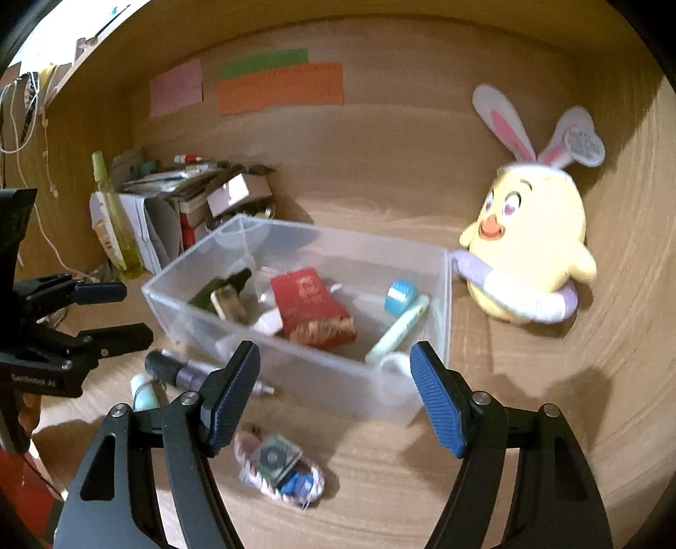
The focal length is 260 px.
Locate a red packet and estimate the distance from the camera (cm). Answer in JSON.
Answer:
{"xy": [310, 305], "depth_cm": 24.7}

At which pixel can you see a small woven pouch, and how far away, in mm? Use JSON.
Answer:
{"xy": [278, 467], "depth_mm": 137}

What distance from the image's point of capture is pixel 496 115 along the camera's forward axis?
0.217 meters

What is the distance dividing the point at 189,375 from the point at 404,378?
0.579 ft

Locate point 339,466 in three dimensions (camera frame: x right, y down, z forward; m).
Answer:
(0.005, 0.135, 0.154)

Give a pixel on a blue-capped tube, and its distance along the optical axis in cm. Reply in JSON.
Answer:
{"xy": [399, 320], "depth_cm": 24.9}

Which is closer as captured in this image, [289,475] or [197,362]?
[289,475]

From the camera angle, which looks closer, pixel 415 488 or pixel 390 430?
pixel 415 488

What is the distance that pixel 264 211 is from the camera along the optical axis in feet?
1.216

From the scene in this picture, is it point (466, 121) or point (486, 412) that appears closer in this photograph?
point (486, 412)

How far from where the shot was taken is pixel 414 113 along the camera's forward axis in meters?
0.274

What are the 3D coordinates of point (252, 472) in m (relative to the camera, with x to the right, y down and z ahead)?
(-0.051, 0.122, 0.127)

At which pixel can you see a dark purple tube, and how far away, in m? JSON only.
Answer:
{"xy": [182, 372], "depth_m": 0.191}

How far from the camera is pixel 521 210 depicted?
19.1cm

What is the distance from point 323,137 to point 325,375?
1.017 feet

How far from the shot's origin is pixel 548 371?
0.639ft

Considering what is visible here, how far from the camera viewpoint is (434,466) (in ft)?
0.482

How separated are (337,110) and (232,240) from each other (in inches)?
8.79

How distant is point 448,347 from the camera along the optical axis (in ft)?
0.493

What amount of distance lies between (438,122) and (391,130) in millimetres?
65

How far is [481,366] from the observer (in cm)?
21.6

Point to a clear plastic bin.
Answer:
(320, 372)
